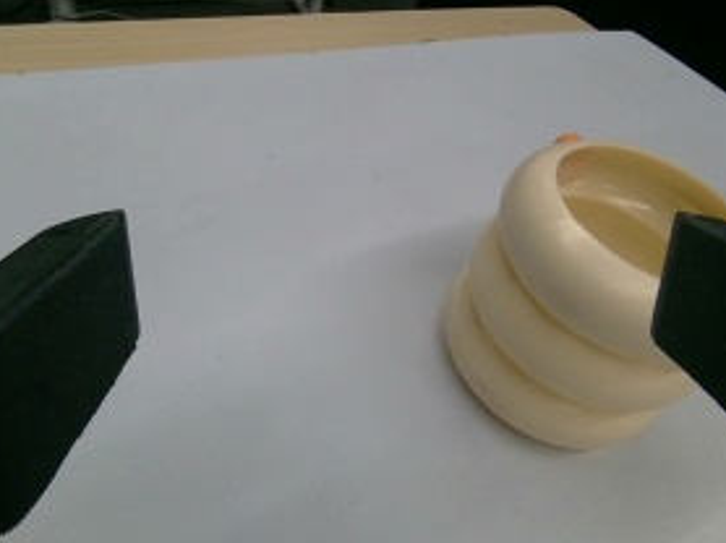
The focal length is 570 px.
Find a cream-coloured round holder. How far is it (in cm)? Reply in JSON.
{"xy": [568, 369], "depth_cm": 20.4}
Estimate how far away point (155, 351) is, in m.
0.23
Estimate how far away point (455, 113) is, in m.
0.42
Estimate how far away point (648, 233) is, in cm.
25.4
